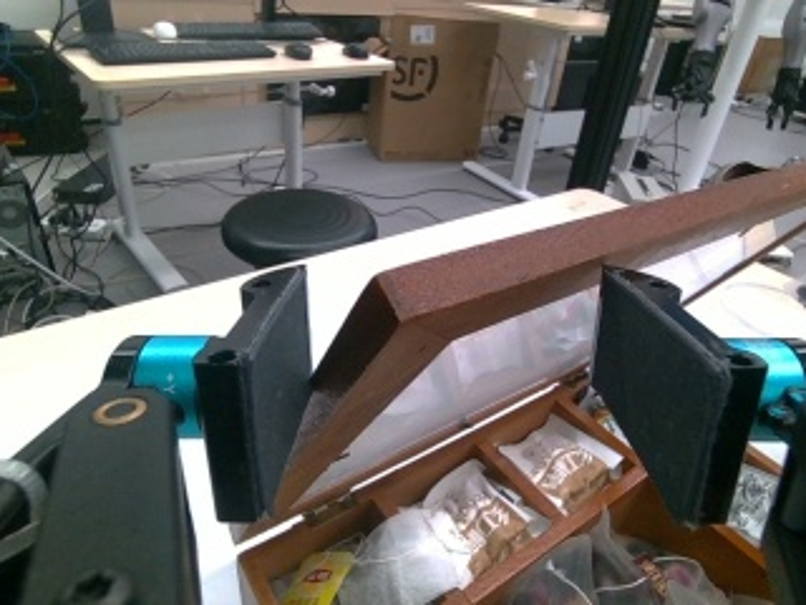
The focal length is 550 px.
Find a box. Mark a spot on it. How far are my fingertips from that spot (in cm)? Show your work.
Where the fingertips would meet: at (452, 338), depth ≈ 11.4 cm
Box: at (429, 94), depth ≈ 255.1 cm
Forward = object depth - fingertip depth = 255.1 - 11.4 = 243.7 cm
Right of the fingertips ≈ 10.0 cm
Down from the fingertips ≈ -97.9 cm
Total distance = sqrt(forward^2 + right^2 + down^2) = sqrt(243.7^2 + 10.0^2 + (-97.9)^2) = 262.8 cm
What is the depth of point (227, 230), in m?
1.067
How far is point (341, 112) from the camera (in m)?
2.679
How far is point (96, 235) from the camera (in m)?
1.797
